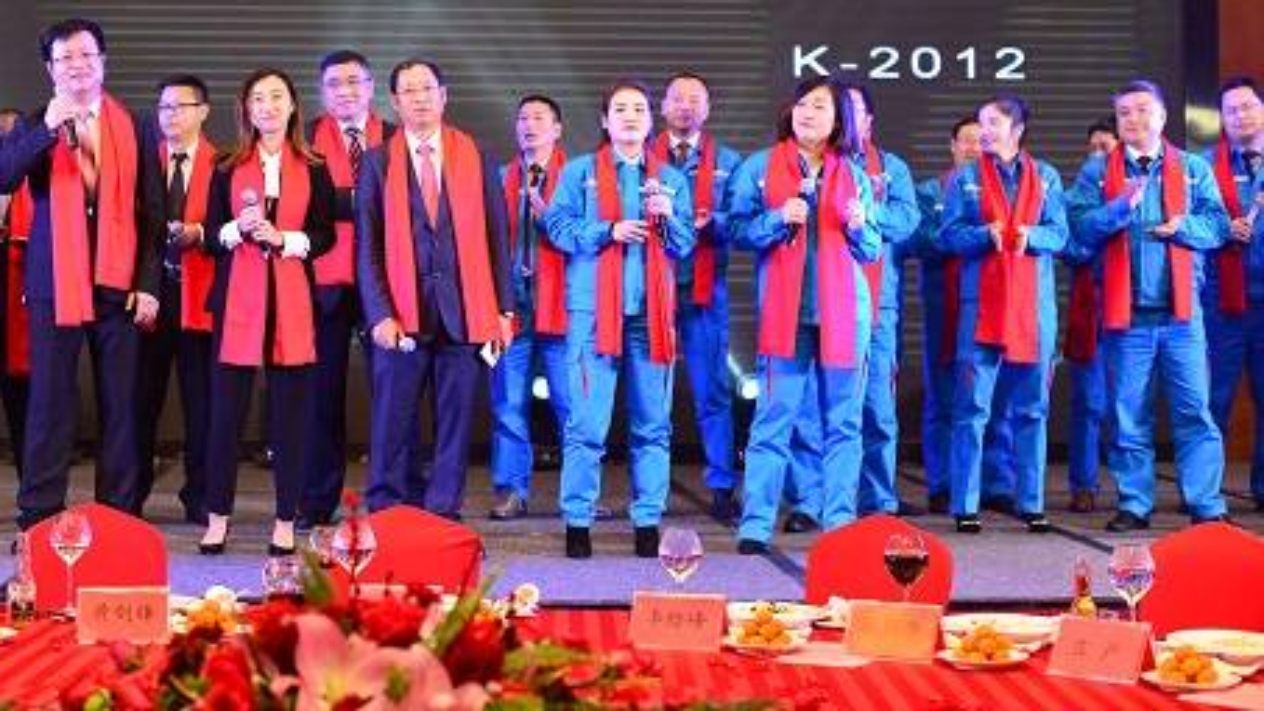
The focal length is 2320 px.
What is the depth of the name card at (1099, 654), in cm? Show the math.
Endpoints: (1051, 644), (1150, 656)
Actual span: about 18.5 cm
Span in pixels = sqrt((1150 - 1051)^2 + (656 - 644)^2) = 100 px
Depth = focal length * actual span / span in pixels = 2320 * 18.5 / 100 = 429.2 cm
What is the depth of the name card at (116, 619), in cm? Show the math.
Endpoints: (74, 616), (170, 616)
Actual span: about 19.1 cm
Span in pixels = 170 - 74 = 96 px
Depth = focal length * actual span / span in pixels = 2320 * 19.1 / 96 = 461.6 cm
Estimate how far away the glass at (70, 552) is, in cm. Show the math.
Endpoints: (54, 519), (72, 612)
Actual span: about 20.1 cm
Span in pixels = sqrt((72 - 54)^2 + (612 - 519)^2) = 95 px
Depth = focal length * actual span / span in pixels = 2320 * 20.1 / 95 = 490.9 cm
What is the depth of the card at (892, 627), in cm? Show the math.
Endpoints: (843, 630), (941, 633)
Actual span: about 20.4 cm
Span in pixels = sqrt((941 - 843)^2 + (633 - 630)^2) = 98 px
Depth = focal length * actual span / span in pixels = 2320 * 20.4 / 98 = 482.9 cm
